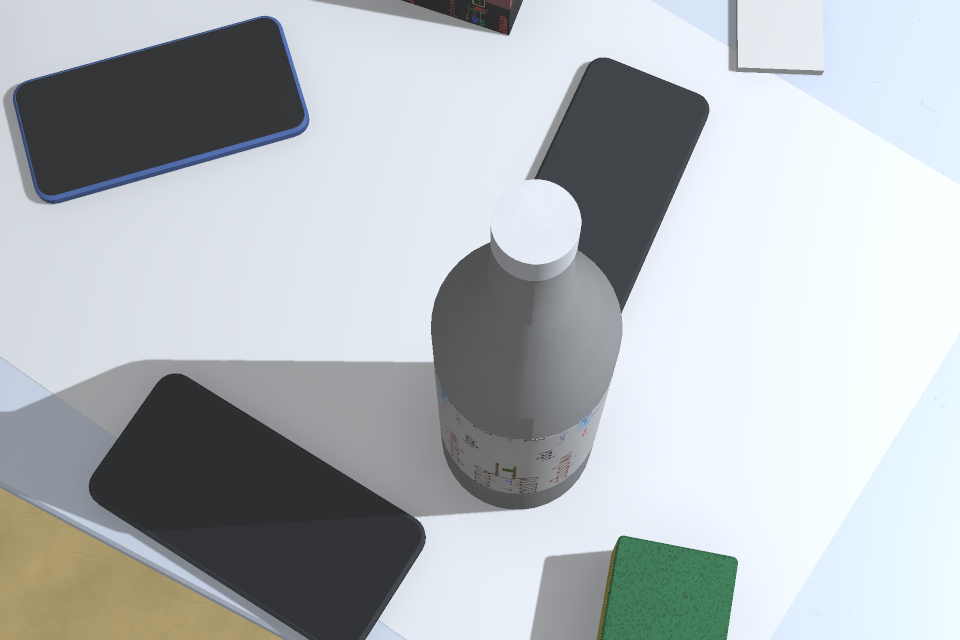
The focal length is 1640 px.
**Question:** Let me know how far beyond the bottle near column 524, row 352 the phone near column 159, row 109 sits along the viewing direction. (Unit: cm)
**Answer:** 26.4 centimeters

**Question:** Give me the depth of pixel column 189, row 39. (Unit: cm)
**Answer:** 88.6 centimeters

**Question:** i need the depth for pixel column 187, row 602
(Unit: cm)
**Answer:** 174.1 centimeters

